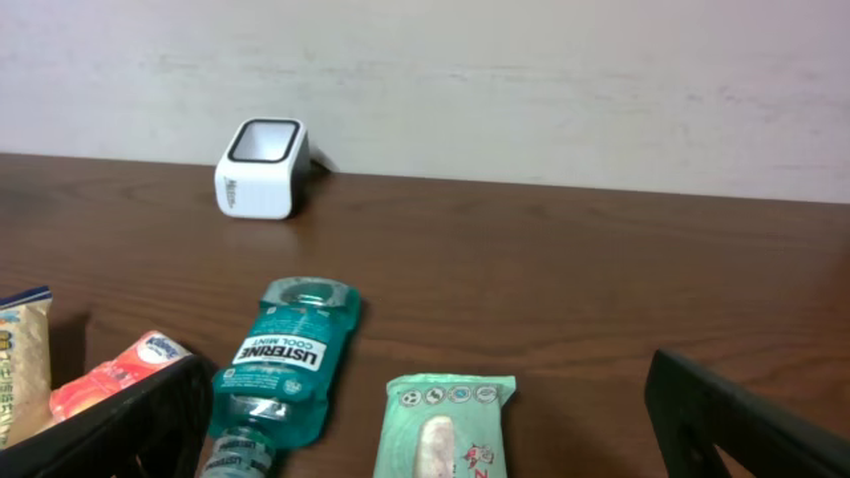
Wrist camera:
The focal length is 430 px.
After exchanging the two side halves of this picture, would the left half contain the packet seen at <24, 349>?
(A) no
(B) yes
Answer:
(A)
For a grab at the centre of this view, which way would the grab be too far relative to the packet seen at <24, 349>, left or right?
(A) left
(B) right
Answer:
(B)
